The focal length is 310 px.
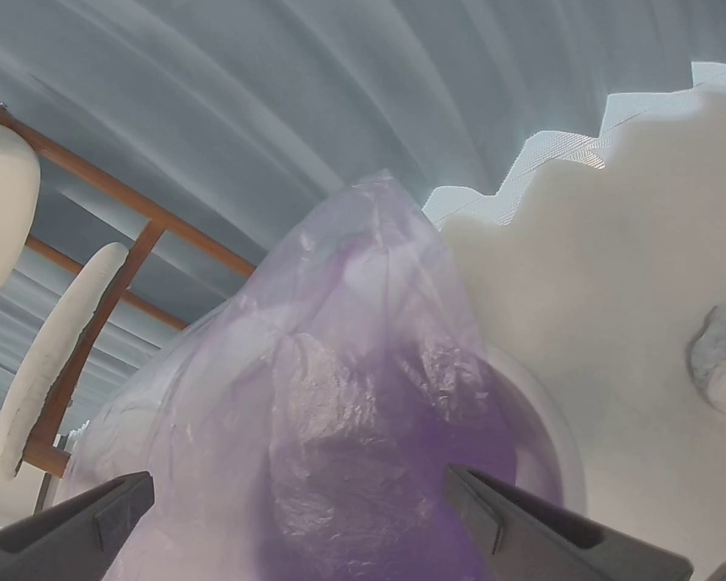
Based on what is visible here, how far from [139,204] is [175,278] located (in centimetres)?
27.7

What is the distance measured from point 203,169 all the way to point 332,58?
0.885ft

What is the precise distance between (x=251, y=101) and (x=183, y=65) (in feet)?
0.395

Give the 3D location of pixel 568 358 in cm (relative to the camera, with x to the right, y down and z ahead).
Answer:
(25.2, 7.5, 35.0)

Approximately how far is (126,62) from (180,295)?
52.0 centimetres

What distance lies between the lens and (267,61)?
37.1 cm

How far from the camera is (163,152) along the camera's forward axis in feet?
1.367

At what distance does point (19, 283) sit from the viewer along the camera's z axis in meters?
0.550

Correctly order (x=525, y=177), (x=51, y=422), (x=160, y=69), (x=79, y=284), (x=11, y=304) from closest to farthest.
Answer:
1. (x=51, y=422)
2. (x=79, y=284)
3. (x=160, y=69)
4. (x=525, y=177)
5. (x=11, y=304)

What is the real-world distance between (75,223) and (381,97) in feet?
2.130

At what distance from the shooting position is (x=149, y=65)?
36.4cm

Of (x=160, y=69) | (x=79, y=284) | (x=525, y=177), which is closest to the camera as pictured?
(x=79, y=284)

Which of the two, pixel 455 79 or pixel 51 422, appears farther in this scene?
pixel 455 79

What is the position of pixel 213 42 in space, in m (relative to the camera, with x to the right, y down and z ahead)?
(-0.176, -0.331, 0.322)

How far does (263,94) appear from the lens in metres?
0.383

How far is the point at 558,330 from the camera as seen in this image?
14.73 inches

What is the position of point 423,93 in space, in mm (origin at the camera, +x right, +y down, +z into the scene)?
(94, -276, 412)

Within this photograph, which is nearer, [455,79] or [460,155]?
[455,79]

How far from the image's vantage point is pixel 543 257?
0.432 metres

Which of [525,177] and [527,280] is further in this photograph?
[525,177]

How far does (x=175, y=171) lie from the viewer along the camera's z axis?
438 millimetres

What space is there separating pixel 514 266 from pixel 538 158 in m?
0.234

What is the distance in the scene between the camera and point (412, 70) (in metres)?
0.383
